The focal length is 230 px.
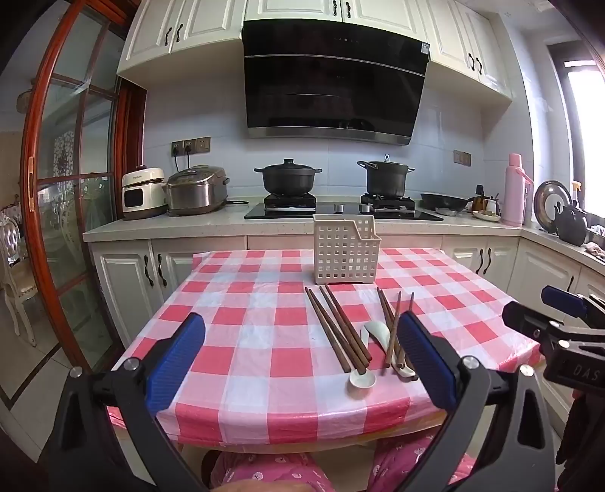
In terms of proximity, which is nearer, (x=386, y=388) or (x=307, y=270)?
(x=386, y=388)

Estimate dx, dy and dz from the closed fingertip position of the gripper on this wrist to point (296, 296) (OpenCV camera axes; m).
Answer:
(-0.010, 0.062, 0.341)

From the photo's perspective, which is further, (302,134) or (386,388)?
(302,134)

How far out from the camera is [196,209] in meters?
0.922

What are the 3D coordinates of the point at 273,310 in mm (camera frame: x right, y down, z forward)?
(-52, 114, 421)

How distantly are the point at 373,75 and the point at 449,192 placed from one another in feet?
3.045

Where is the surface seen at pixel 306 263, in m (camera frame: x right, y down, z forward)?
(0.013, 0.040, 0.654)

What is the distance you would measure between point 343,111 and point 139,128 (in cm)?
123.1

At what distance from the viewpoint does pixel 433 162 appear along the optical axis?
4.175 ft

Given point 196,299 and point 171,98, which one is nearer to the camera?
point 196,299

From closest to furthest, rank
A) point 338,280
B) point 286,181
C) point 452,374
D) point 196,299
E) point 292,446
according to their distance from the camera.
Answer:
1. point 452,374
2. point 292,446
3. point 196,299
4. point 338,280
5. point 286,181

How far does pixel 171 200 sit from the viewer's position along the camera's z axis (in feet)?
2.941

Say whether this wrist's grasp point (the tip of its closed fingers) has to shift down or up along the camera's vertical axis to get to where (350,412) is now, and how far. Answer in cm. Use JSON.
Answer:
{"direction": "down", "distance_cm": 14.9}

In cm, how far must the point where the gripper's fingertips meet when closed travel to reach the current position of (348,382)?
19.2

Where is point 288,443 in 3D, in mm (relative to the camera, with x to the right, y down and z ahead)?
(-16, 233, 208)

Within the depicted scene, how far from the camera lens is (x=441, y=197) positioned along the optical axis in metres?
1.130

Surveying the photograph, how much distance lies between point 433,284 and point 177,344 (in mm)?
566

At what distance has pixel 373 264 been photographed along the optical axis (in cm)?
50.9

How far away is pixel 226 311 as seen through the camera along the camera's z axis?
0.413m

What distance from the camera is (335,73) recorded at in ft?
2.842

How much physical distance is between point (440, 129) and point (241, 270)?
1.501 meters

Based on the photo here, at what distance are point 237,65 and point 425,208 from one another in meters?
1.361

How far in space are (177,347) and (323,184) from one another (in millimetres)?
1290

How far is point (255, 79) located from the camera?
869 mm

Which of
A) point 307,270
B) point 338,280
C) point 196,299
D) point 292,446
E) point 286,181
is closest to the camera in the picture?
point 292,446

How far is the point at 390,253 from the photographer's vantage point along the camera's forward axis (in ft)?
2.414

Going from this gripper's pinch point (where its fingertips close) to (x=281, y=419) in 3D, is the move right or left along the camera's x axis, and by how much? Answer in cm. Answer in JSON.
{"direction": "left", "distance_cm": 2.2}
